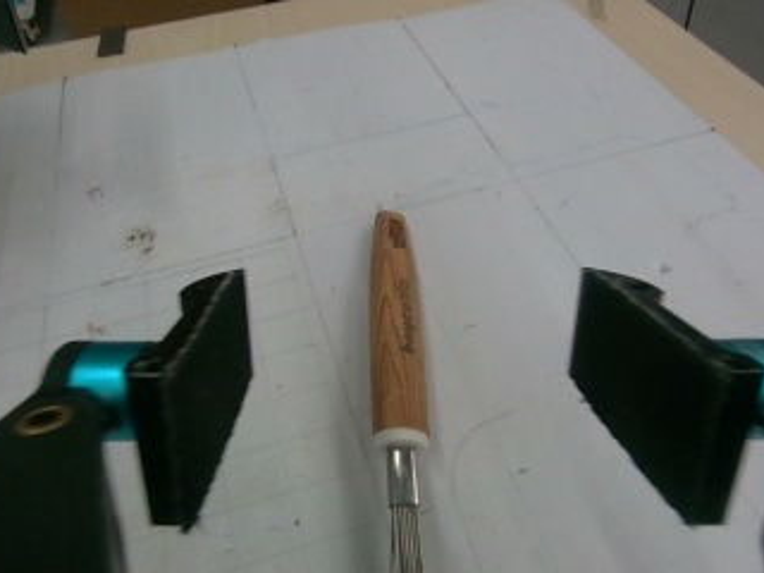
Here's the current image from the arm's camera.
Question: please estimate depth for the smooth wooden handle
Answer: roughly 213 millimeters

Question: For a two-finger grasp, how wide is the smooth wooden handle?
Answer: roughly 20 millimeters

